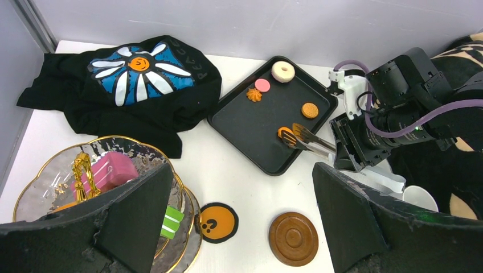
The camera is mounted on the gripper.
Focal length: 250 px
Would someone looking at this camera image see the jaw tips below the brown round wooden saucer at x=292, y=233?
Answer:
no
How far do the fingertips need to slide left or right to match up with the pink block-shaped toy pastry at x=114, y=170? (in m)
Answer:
left by 0.133 meters
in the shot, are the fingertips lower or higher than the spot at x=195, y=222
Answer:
higher
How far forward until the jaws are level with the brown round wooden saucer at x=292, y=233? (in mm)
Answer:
roughly 93 millimeters
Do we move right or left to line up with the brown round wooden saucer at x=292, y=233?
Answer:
right
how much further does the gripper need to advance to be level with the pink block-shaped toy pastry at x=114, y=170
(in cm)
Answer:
roughly 5.5 centimeters
